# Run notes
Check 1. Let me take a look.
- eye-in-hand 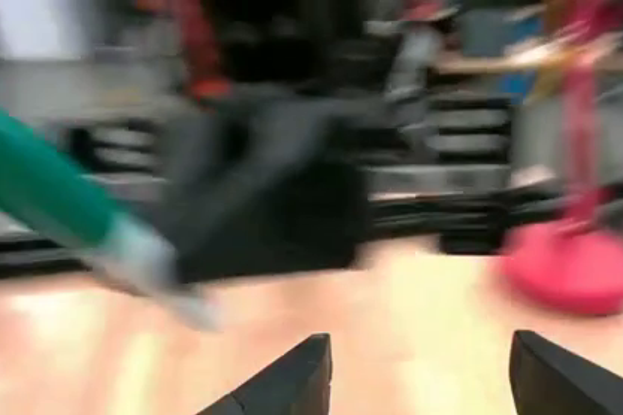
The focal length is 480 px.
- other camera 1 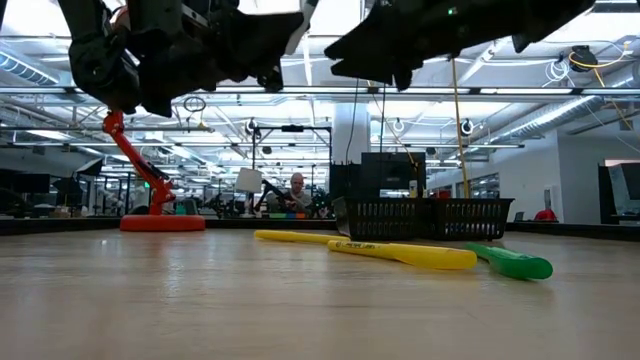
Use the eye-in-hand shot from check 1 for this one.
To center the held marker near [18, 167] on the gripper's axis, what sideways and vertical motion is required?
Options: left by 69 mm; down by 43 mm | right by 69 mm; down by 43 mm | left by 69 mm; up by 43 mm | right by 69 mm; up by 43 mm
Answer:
left by 69 mm; up by 43 mm
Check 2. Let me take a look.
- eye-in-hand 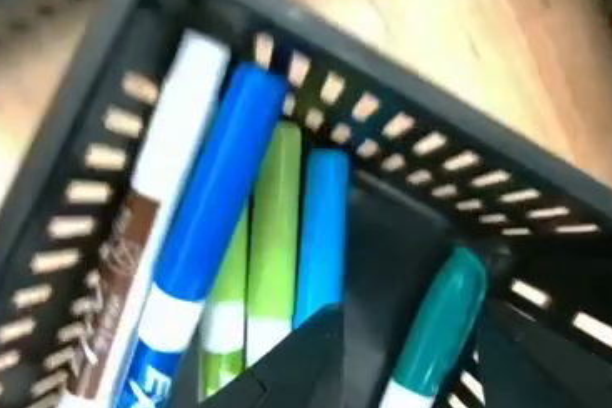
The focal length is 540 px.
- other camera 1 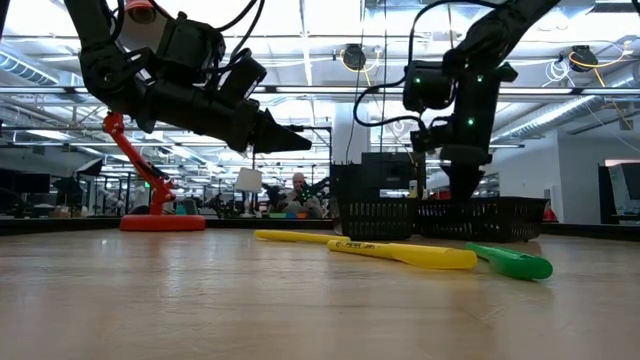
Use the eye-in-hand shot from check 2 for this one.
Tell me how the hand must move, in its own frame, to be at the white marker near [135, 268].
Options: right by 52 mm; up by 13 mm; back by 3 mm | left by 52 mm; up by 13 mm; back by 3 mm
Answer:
left by 52 mm; up by 13 mm; back by 3 mm
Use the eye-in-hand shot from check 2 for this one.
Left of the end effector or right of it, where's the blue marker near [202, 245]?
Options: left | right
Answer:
left
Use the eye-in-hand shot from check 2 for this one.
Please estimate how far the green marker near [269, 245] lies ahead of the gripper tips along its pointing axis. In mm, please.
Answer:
12 mm.
